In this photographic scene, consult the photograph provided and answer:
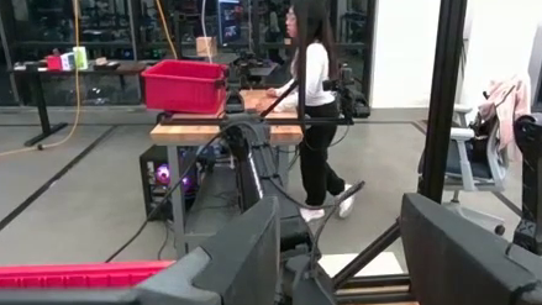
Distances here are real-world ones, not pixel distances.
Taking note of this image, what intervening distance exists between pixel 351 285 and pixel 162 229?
2.27 m

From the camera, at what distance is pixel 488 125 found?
2.44m

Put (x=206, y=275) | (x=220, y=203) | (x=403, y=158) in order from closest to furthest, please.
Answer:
(x=206, y=275), (x=220, y=203), (x=403, y=158)

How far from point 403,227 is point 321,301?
508 mm

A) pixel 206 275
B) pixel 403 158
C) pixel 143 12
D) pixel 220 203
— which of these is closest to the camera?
pixel 206 275

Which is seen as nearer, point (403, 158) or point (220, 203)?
point (220, 203)

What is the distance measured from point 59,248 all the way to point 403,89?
448.4cm

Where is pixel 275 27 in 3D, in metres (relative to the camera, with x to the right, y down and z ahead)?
(0.066, -1.435, 4.588)

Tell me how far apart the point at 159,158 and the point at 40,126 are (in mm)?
3080

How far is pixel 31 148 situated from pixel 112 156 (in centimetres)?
94.8

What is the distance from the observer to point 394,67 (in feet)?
17.66

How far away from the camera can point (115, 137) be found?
4.76 m

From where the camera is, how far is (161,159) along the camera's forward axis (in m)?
2.89

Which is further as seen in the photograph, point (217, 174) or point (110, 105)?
point (110, 105)

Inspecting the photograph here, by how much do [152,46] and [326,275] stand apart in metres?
5.04

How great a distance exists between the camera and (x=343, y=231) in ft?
9.69

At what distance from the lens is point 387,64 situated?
5374 mm

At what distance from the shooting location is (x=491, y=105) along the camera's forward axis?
234.0 cm

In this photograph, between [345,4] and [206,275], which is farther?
[345,4]

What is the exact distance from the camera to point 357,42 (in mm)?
5455

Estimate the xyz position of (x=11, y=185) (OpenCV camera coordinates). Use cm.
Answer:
(-222.4, 28.6, 364.6)

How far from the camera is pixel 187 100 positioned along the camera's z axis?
2.38 m

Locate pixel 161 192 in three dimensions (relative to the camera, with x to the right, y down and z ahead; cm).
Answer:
(-79.1, 28.7, 300.4)
